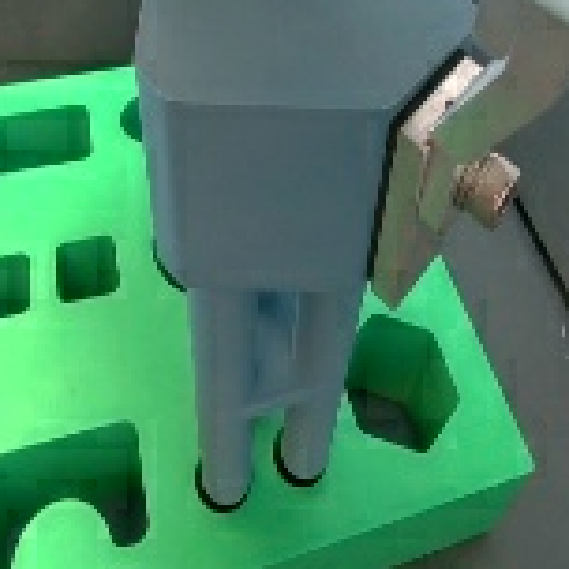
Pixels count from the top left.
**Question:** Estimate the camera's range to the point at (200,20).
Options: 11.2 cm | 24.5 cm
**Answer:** 11.2 cm

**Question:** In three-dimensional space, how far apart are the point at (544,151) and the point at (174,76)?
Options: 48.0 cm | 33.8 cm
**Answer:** 33.8 cm

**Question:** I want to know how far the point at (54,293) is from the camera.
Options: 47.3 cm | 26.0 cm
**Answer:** 26.0 cm

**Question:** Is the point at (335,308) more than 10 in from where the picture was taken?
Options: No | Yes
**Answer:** No

